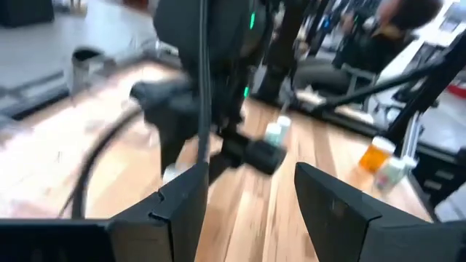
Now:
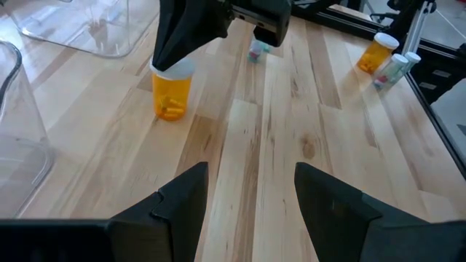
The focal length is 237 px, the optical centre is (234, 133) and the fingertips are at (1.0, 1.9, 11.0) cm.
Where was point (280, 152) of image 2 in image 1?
[283, 247]
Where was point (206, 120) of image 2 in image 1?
[217, 211]
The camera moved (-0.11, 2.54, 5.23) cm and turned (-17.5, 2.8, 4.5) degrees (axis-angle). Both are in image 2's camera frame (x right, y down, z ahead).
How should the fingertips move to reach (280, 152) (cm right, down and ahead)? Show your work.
In image 1: (283, 247)
Lens distortion: small, but the parallax is too slight for a reliable depth
Estimated depth ≈ 30.4 cm
Right of the camera = (x - centre x) * depth / focal length = (280 - 234) * 30.4 / 237 = 5.9 cm
Down from the camera = (y - centre y) * depth / focal length = (152 - 133) * 30.4 / 237 = 2.4 cm
Offset = (right, down, depth) - fingertips = (5.9, 2.4, 30.4) - (1.0, 1.9, 11.0) = (4.9, 0.5, 19.4) cm
If I closed now, would that point be between the fingertips? no
